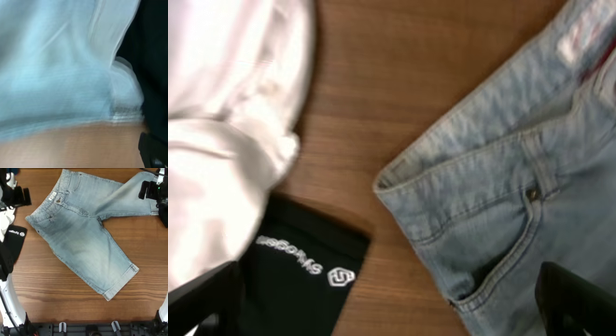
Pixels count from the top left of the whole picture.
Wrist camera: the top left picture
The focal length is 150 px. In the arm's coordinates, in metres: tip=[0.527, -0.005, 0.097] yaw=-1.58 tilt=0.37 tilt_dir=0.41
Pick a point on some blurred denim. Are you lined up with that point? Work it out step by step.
Blurred denim: at (29, 70)
Where the gripper would land: (82, 103)
Gap right in the image ≈ -0.072 m
Gap up in the image ≈ 0.042 m
Image right, in the arm's axes = (cos(yaw), sin(yaw)) = (cos(-1.58), sin(-1.58)) = (-0.009, -1.000)
Image up, in the arm's axes = (-sin(yaw), cos(yaw)) = (1.000, -0.009)
Move = gap right · image right + gap up · image up = -0.072 · (-0.009, -1.000) + 0.042 · (1.000, -0.009) = (0.043, 0.072) m
Goal = tip + move = (0.527, -0.005) + (0.043, 0.072) = (0.570, 0.067) m
Length of the move = √(0.043² + 0.072²) = 0.084 m
Lined up (within 0.02 m)? 0.084 ≥ 0.02, so no
